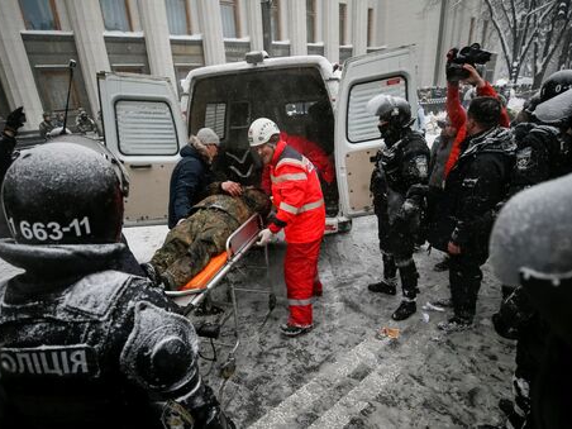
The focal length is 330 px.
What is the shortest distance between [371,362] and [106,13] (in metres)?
17.9

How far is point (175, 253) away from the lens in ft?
9.01

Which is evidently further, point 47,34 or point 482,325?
point 47,34

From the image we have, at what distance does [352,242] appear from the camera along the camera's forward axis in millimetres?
5279

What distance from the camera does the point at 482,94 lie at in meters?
3.61

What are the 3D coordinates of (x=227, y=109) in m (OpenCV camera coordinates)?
(-1.04, -1.85, 5.80)

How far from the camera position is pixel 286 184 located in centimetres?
305

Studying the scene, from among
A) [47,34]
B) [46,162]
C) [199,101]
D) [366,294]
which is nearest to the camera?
[46,162]

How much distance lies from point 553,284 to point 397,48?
11.4 feet

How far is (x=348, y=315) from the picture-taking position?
11.6 ft

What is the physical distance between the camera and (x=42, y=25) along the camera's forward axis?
13356 millimetres

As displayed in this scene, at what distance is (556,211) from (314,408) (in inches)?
92.5

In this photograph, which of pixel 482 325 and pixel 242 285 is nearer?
pixel 482 325

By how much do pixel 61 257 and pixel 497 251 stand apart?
1207mm

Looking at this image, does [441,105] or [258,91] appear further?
[441,105]

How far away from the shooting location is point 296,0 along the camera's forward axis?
19.7 m

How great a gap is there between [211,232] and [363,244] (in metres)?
2.93

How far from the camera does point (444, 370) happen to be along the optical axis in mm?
2731

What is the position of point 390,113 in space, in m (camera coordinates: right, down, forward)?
(0.99, -0.97, 3.16)

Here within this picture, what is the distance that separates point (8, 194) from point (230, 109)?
5.09m

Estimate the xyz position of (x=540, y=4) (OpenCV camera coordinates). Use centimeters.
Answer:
(1182, -975, 1546)

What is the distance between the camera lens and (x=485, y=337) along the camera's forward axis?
3.08 m

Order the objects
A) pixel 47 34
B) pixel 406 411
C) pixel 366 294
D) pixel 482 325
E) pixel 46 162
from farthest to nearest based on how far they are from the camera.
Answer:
pixel 47 34 > pixel 366 294 > pixel 482 325 > pixel 406 411 > pixel 46 162
